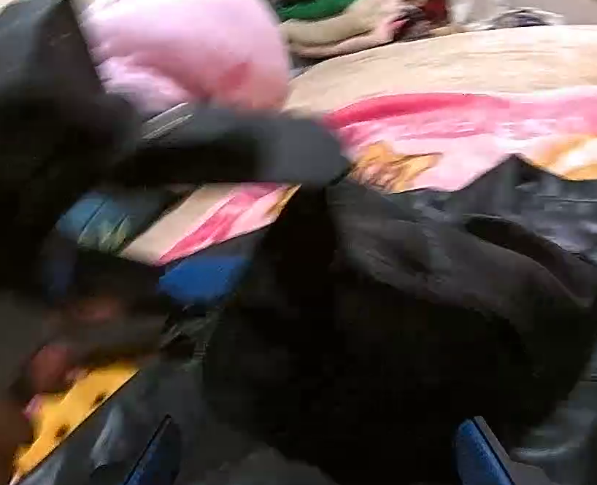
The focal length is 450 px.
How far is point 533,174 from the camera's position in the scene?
1.288 ft

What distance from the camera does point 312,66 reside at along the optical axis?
6.472 ft

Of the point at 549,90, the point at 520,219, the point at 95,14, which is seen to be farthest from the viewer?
the point at 95,14

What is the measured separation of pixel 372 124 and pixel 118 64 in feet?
1.549

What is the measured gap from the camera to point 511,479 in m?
0.077

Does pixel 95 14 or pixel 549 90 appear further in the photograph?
pixel 95 14

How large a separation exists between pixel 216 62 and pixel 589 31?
1.192 metres

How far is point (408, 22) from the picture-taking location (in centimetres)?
191.8

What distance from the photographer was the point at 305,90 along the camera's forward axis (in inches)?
57.05

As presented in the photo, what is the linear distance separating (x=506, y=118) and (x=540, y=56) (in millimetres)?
557

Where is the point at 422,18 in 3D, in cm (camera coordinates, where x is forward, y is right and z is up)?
(197.7, 59.5, 113.8)

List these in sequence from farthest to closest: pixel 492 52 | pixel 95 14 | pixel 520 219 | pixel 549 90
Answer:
pixel 492 52, pixel 95 14, pixel 549 90, pixel 520 219

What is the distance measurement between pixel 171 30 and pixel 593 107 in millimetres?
717

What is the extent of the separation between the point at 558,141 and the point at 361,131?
0.334 m

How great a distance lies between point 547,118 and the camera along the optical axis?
1.835ft

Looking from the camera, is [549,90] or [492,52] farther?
[492,52]

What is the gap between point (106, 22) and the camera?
74.5cm

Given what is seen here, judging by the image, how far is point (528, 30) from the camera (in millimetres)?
1328

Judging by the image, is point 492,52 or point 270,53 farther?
point 492,52

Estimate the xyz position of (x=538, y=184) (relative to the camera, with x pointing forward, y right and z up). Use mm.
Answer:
(384, 227, 62)

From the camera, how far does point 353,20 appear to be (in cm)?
185.6

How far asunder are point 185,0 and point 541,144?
2.290 feet

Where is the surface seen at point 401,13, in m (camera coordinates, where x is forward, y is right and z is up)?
(1.903, 0.470, 1.111)
